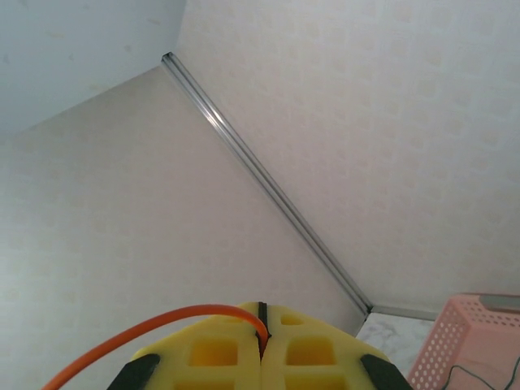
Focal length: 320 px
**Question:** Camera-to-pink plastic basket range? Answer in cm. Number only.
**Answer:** 67.3

